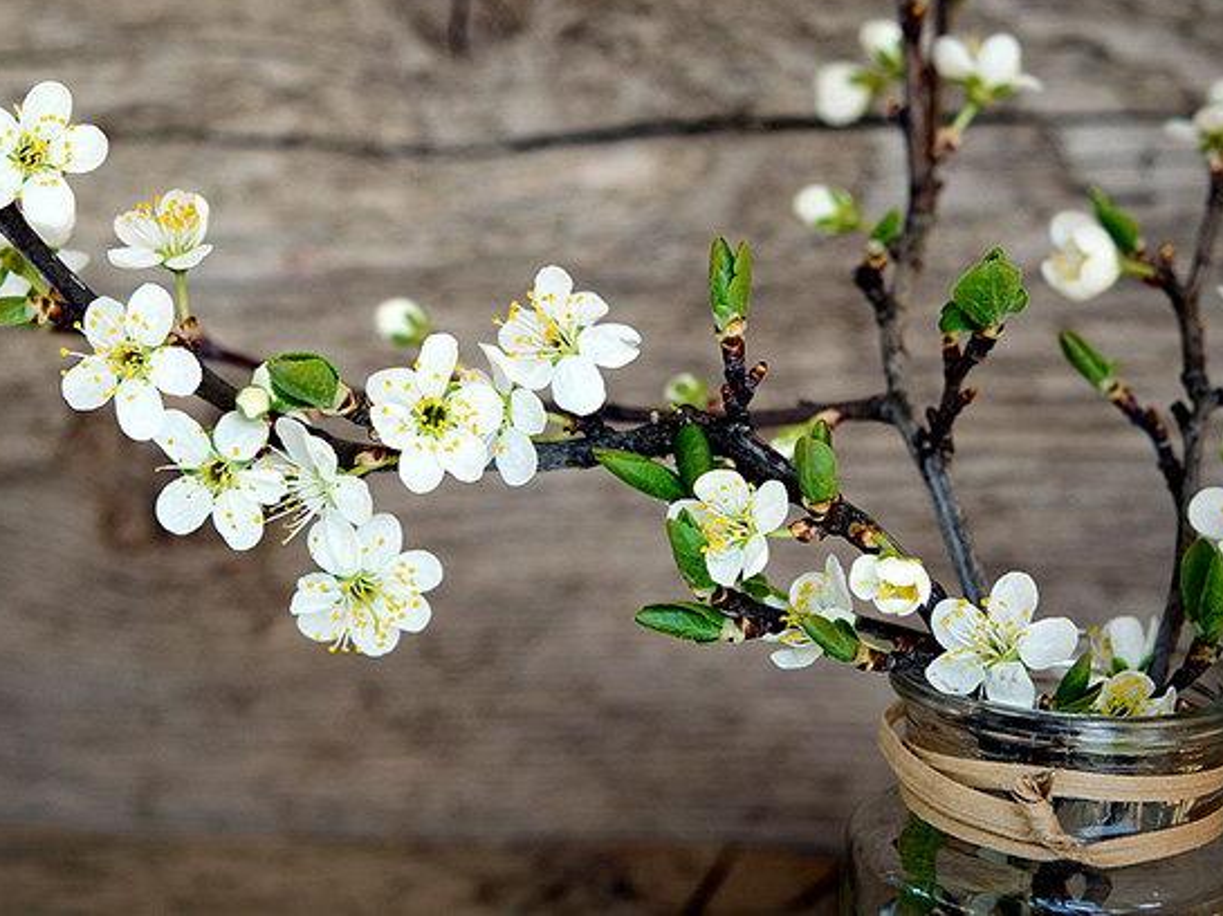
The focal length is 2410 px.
Operator: How far off is the twine wrapped around jar located at (1033, 804) from whoever took this picture (centimeters)?
Robot: 40.9
Operator: Distance between the glass jar located at (1062, 742) and the glass jar rim located at (1201, 717) please
Report lengths in centimeters.
Robot: 2.5
Operator: Say how far the white blossom located at (131, 360) is from the twine wrapped around jar located at (1033, 804). Report lengths in centimeters.
Robot: 16.9
Operator: Tell me the distance from the camera to the white blossom located at (131, 360). Report lengths in centimeters.
Robot: 39.7
Operator: Depth reading at the jar neck (centimeters)?
Robot: 40.4
Operator: Estimate the distance from the camera to the point at (288, 486). Report lengths in centimeters.
Robot: 40.3
Operator: the depth at the glass jar rim (centimeters)?
Robot: 41.0
